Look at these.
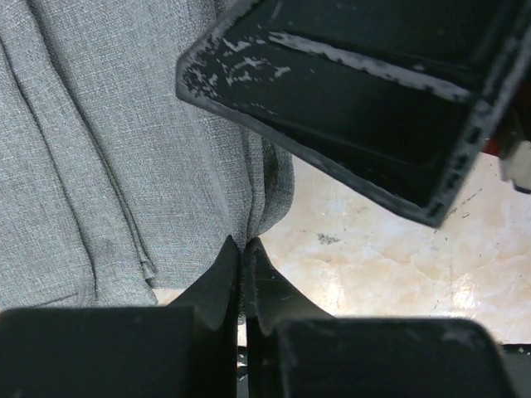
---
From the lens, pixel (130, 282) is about 7.3 inches away.
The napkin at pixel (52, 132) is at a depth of 6.2 inches.
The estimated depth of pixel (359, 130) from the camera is 3.2 inches.
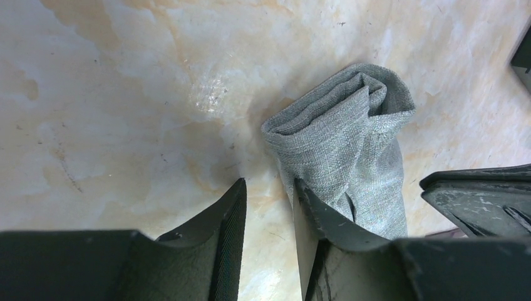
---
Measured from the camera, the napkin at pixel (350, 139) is 5.4 inches away.
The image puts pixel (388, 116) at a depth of 5.5 inches.
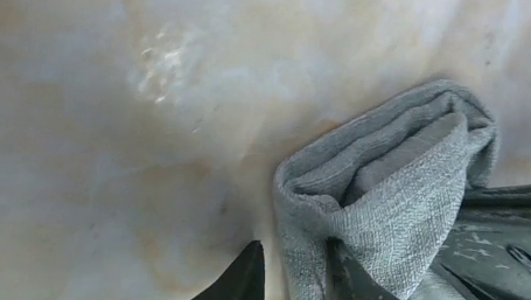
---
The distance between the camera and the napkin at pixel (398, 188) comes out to 5.4 inches.
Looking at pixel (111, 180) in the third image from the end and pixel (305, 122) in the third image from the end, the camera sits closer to pixel (305, 122) in the third image from the end.
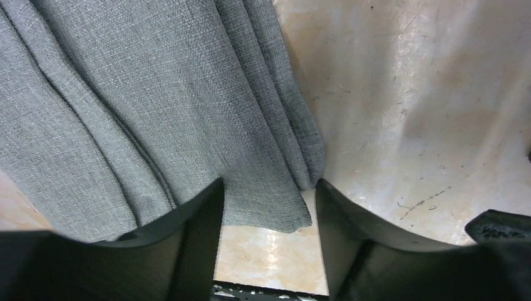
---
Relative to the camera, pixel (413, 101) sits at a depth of 4.8 inches.
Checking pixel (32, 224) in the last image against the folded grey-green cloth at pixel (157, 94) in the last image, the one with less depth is the folded grey-green cloth at pixel (157, 94) in the last image.
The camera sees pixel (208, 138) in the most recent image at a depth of 5.2 inches.
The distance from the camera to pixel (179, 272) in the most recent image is 2.9 inches.
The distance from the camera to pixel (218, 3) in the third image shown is 4.5 inches.
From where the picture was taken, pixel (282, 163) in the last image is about 5.1 inches away.
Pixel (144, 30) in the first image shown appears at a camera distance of 5.6 inches.
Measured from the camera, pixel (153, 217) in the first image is 6.9 inches away.
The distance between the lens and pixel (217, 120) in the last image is 4.8 inches.
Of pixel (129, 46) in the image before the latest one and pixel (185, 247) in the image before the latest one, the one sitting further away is pixel (185, 247) in the image before the latest one.
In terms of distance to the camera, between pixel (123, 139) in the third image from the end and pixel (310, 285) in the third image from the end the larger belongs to pixel (123, 139) in the third image from the end.
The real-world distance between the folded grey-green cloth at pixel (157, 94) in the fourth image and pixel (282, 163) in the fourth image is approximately 2.7 inches.
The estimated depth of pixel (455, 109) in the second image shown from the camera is 10.8 inches.
